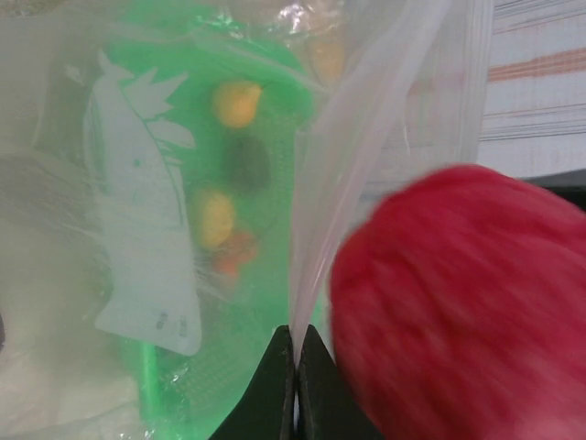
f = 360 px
[request] Compared with the zipper at (476, 64), is point (130, 139) closer to the camera?
[reply] yes
[request] Quick one: point (471, 65) or point (14, 424), which is farther out from the camera?
[reply] point (471, 65)
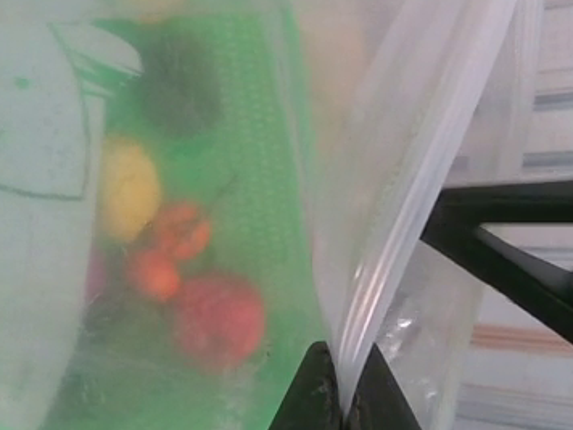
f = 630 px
[request] Compared with point (21, 136), is point (325, 417) closer to the camera?
[reply] yes
[request] Quick one: point (18, 332) or point (385, 396), which is farther out from the camera?
[reply] point (18, 332)
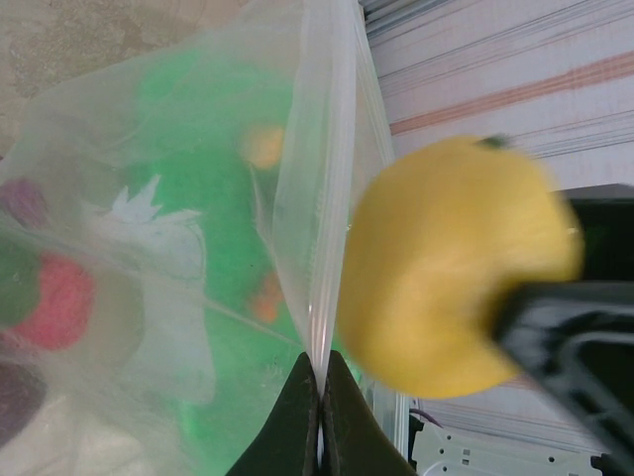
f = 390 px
[request] Compared with point (526, 142), is point (39, 65) closer to the camera?
[reply] yes
